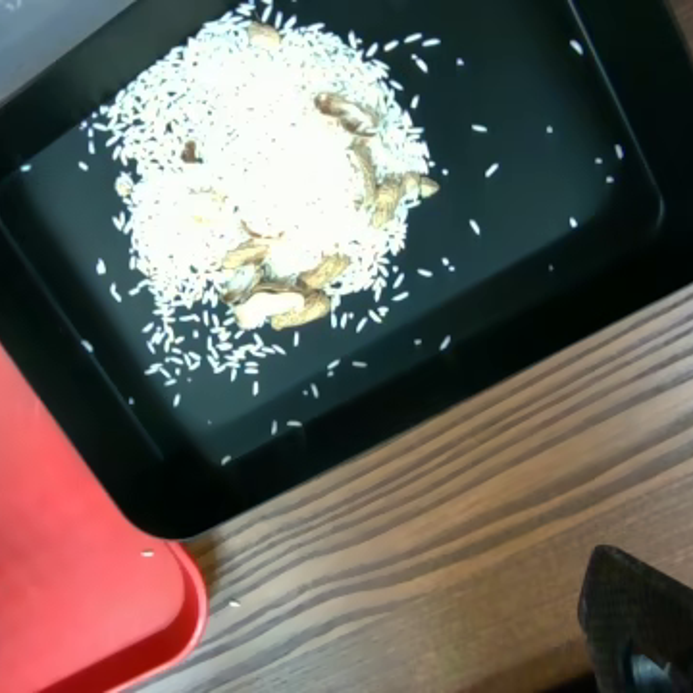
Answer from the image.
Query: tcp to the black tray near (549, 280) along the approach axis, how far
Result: 7.1 inches from the fingertips.
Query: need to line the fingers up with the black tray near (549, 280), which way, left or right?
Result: Right, that's it.
